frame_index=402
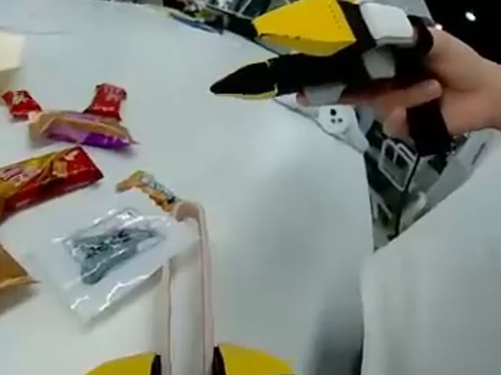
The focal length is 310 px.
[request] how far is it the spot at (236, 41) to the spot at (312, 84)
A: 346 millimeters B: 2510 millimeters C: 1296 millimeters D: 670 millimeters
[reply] C
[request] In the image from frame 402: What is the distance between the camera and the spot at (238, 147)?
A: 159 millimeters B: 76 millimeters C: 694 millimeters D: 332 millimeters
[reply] D
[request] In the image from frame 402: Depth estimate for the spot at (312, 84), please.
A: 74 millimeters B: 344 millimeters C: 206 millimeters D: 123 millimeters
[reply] C
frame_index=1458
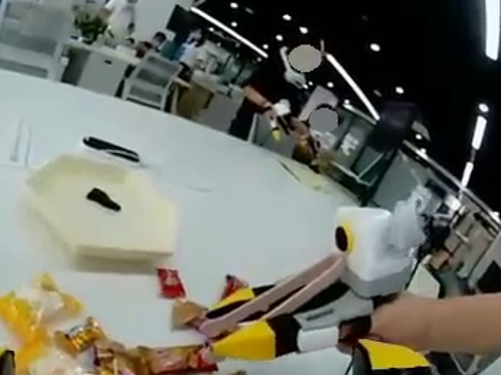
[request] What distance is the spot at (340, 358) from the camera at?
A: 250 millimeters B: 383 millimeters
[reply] B
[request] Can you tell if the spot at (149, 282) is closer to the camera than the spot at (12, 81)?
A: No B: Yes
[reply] B
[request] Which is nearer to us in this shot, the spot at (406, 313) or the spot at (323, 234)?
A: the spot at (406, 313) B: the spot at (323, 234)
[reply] A
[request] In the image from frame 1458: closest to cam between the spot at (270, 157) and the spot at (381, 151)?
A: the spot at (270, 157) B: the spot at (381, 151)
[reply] A
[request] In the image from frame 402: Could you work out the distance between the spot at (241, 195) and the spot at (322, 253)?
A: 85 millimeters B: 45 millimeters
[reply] A
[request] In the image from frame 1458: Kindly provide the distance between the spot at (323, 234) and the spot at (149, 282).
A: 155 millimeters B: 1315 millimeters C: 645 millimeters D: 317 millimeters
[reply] C
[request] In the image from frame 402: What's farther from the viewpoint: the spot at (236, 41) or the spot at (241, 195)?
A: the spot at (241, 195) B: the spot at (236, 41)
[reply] B
